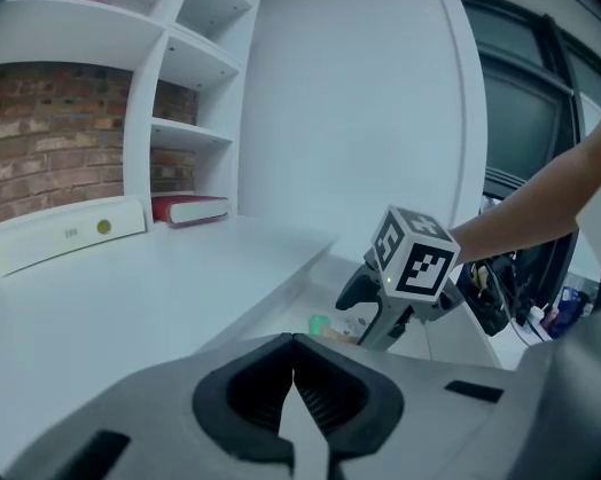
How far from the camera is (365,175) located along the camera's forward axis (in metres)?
0.652

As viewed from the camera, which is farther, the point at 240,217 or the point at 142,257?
the point at 240,217

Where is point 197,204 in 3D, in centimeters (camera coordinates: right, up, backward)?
(-25.0, 9.0, -38.1)

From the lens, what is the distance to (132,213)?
266mm

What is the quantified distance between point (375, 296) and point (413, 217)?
15.3 cm

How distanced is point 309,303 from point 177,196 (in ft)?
1.707

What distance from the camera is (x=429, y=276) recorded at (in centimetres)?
15.0

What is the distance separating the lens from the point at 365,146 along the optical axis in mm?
624

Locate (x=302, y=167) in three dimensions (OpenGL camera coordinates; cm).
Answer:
(1.0, 32.5, -75.0)

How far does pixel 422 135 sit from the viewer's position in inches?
20.92

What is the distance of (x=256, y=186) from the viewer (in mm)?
876

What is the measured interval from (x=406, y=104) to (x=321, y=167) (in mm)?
431

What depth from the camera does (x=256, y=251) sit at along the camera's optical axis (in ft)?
0.908

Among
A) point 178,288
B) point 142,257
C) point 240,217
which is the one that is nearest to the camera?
point 178,288

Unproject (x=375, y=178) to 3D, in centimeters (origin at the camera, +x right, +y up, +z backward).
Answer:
(29.5, 24.5, -63.9)

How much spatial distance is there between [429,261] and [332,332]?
18.4 cm

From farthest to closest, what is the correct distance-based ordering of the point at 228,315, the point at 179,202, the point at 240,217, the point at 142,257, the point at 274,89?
the point at 274,89
the point at 240,217
the point at 179,202
the point at 142,257
the point at 228,315

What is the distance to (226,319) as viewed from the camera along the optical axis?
0.127m

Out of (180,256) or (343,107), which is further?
(343,107)

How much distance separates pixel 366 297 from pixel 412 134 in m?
0.647

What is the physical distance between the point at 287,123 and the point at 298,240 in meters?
0.657

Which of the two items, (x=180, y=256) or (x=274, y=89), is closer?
(x=180, y=256)

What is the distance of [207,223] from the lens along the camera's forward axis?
413 millimetres
